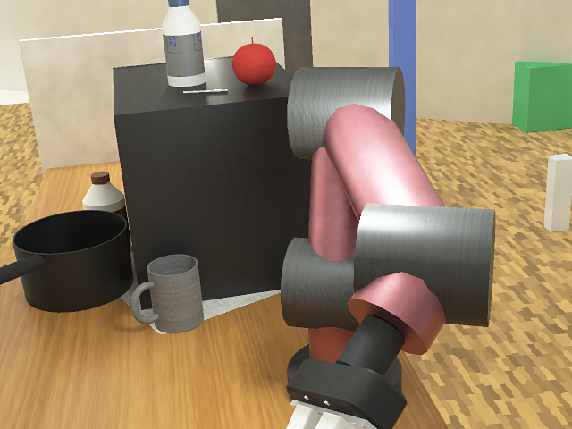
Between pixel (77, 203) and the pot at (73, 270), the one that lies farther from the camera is pixel (77, 203).
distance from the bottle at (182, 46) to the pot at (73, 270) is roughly 36.2 cm
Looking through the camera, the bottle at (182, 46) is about 115.6 cm away.
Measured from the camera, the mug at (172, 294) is 105.8 cm away.
